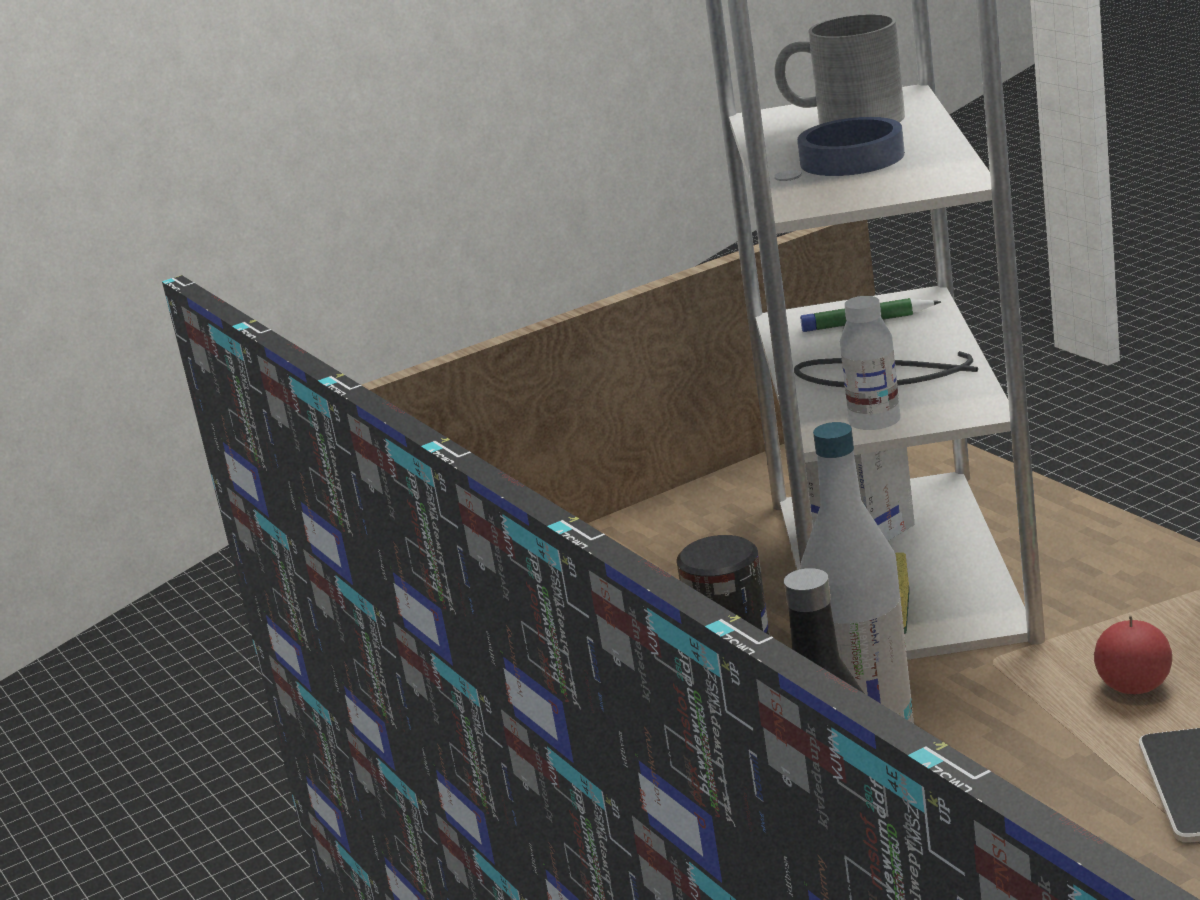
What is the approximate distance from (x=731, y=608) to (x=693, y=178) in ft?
10.94

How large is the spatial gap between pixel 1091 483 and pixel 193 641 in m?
1.64

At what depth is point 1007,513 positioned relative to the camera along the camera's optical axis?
211.2cm

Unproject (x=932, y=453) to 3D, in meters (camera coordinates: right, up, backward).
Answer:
(0.359, -0.004, -2.265)

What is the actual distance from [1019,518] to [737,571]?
0.25 metres

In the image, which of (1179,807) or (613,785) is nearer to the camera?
(613,785)

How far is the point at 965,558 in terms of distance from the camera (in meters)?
2.02

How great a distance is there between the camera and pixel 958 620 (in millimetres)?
1916

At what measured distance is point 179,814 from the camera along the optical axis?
3241 millimetres

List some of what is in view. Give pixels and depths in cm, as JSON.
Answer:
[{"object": "bottle", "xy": [868, 366], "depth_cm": 179.5}, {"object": "marker", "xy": [886, 308], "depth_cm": 203.9}]

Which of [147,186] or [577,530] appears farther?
[147,186]

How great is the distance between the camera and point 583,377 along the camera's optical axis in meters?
2.19

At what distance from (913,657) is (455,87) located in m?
2.77

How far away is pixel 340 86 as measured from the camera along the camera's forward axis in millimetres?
4164

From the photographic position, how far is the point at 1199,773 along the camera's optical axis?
5.400 feet

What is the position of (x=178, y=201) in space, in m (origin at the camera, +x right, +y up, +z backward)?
(-0.781, 0.460, -3.890)

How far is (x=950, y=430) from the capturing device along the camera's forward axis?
179.5cm

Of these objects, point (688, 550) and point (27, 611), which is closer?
point (688, 550)
